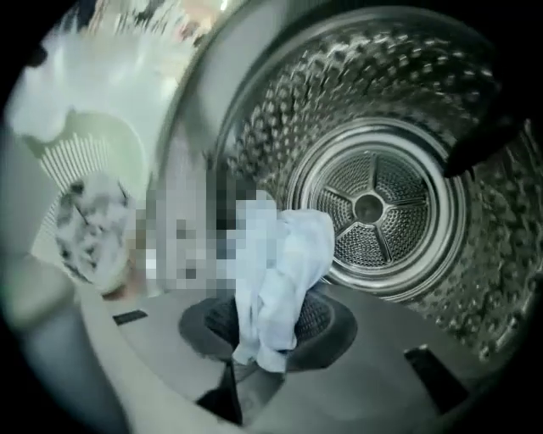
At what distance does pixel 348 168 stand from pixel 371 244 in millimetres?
263

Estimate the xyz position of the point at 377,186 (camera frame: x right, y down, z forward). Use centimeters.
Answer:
(33.3, -8.7, 32.6)

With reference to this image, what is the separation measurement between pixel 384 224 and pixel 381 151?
0.230m

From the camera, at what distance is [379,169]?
1.049 ft

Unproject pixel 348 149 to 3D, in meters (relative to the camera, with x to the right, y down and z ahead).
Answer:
(0.266, -0.222, 0.375)

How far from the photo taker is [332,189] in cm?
43.2

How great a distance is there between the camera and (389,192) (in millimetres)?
302

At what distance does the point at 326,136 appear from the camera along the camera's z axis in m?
0.386

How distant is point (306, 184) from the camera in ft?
1.524

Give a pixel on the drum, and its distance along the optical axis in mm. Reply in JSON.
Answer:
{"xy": [373, 203], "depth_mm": 337}

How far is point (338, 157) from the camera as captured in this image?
402 millimetres

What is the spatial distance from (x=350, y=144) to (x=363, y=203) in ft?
0.666

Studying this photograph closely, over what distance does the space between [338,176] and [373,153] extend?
0.472 feet

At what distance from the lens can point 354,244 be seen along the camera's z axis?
1.213ft

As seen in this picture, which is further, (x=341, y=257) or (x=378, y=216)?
(x=341, y=257)

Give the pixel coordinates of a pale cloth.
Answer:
(283,271)

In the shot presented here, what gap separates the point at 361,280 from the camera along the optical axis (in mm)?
322
